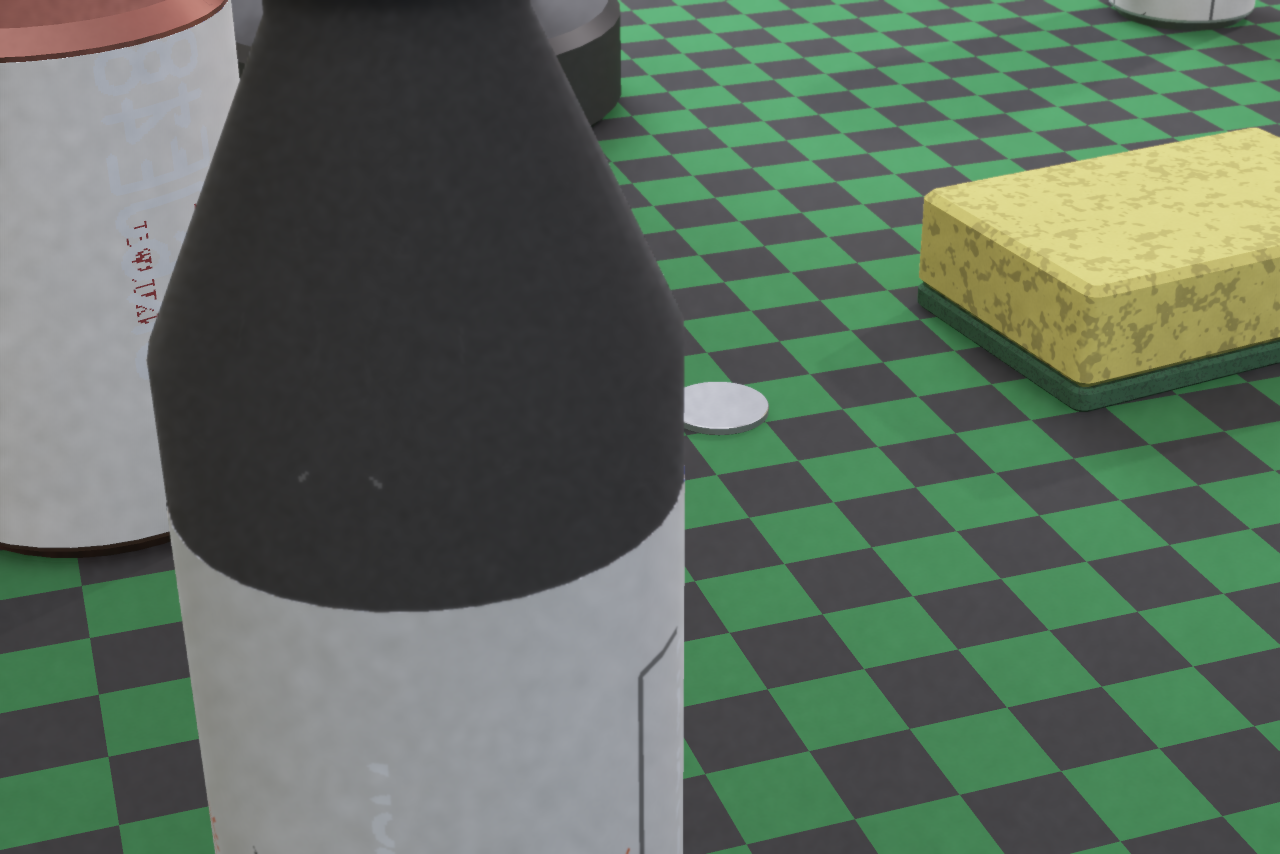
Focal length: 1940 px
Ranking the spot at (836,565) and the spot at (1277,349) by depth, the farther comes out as the spot at (1277,349).
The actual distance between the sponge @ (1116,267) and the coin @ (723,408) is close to 9.5 cm.
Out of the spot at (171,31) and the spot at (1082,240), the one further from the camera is the spot at (1082,240).
